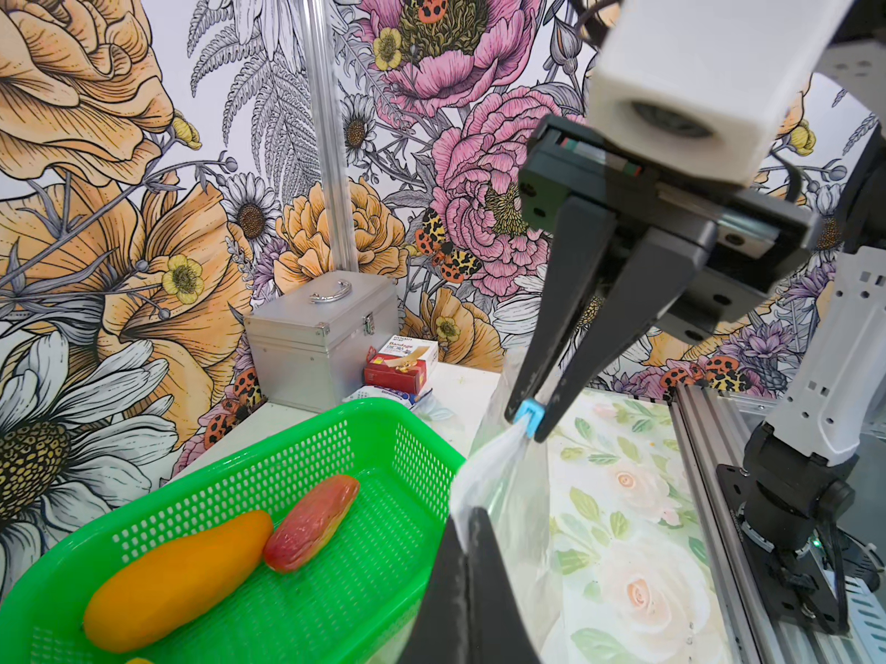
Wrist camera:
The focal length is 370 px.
the yellow mango at (185,575) width (real):
7.5 centimetres.
depth reading for the green basket at (325,614):
38.5 centimetres.
the yellow mango at (185,575) to the green basket at (325,614) dist:
13.8 centimetres.
range to the yellow mango at (185,575):
35.7 centimetres.
